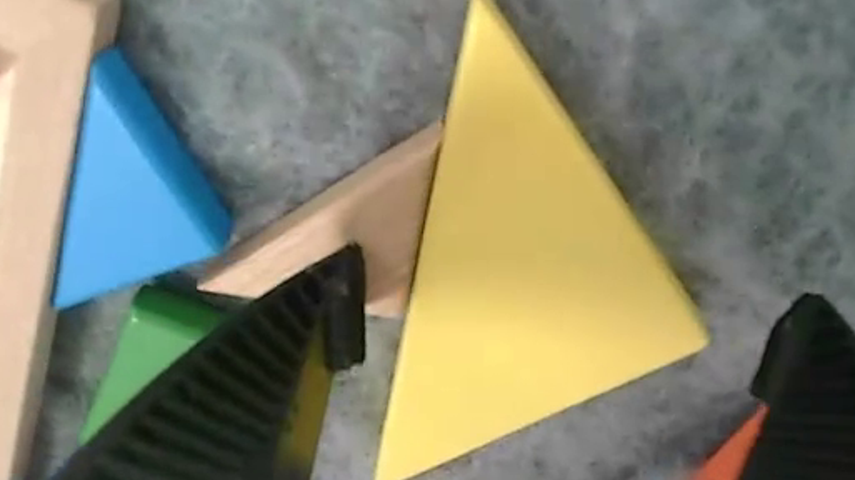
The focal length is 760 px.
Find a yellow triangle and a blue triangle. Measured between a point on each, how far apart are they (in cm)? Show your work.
Yellow triangle: at (527, 237), depth ≈ 11.2 cm
Blue triangle: at (129, 187), depth ≈ 11.3 cm
Difference across the image ≈ 6.0 cm
Depth difference = 11.3 − 11.2 = 0.1 cm
Straight-line distance = √(difference across the image² + depth difference²) = √(6.0² + 0.1²) = 6.0 cm
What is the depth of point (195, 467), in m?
0.081
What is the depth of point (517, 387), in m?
0.125
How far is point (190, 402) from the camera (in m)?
0.088
